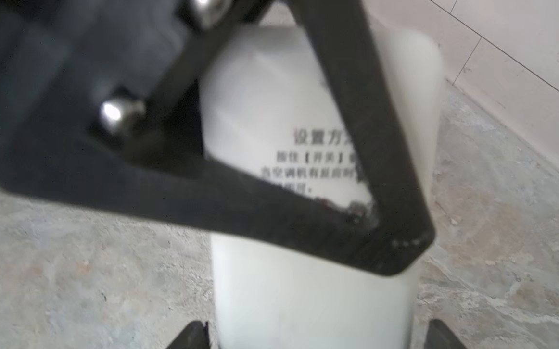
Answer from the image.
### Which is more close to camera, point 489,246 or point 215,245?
point 215,245

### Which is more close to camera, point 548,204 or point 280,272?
point 280,272

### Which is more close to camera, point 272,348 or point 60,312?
point 272,348

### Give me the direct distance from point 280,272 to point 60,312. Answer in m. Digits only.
0.331

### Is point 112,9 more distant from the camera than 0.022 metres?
Yes

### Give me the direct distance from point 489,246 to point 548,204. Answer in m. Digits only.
0.115

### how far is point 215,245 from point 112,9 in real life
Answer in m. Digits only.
0.050

